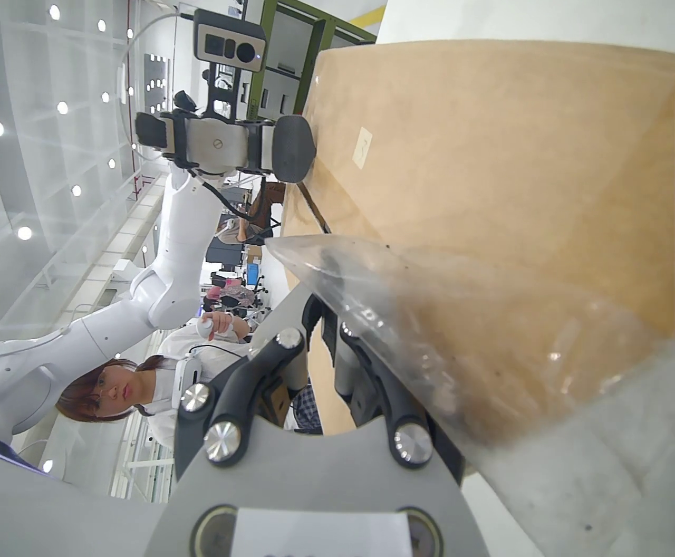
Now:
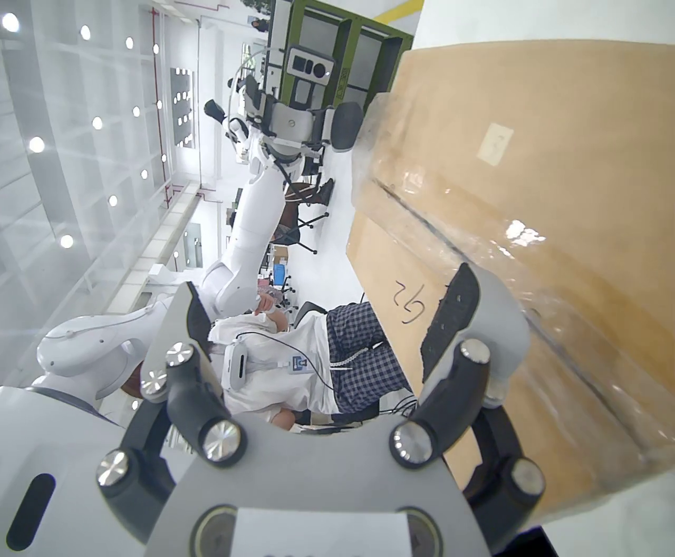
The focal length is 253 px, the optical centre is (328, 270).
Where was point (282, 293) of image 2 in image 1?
[255, 293]
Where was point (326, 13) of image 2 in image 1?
[300, 11]
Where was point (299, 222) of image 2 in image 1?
[272, 222]
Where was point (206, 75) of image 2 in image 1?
[183, 63]
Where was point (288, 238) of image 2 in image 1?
[259, 238]
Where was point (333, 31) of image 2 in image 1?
[308, 30]
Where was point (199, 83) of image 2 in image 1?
[175, 71]
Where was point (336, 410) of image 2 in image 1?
[296, 425]
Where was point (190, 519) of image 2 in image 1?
on the gripper
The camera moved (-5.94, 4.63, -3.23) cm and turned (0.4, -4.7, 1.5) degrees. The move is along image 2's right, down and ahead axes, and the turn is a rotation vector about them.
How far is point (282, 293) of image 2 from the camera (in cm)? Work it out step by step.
In image 1: (255, 293)
Lens distortion: small
With the camera's turn undone = (255, 293) rotated by (-0.4, 4.7, -1.5) degrees = (278, 296)
Parallax in x = 278 - 282 = -4 px, too small to triangulate
Estimated depth: about 414.0 cm
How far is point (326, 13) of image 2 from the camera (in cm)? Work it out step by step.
In image 1: (300, 11)
Lens distortion: too large to triangulate
Estimated depth: about 125.9 cm
